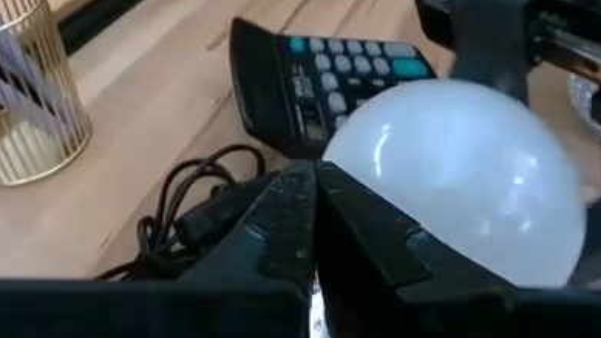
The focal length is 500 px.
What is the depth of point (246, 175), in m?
0.288
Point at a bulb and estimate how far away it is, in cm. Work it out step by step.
Position in the image: (442, 144)
Endpoints: (374, 97), (582, 242)
Size in the image = sqrt((582 - 374)**2 + (242 - 97)**2) = 254 px
Actual size ~ 6.0 cm
Distance = focal length * actual size / size in the image = 500 * 6.0 / 254 = 11.8 cm
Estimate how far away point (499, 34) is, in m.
0.166
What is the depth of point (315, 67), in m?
0.325
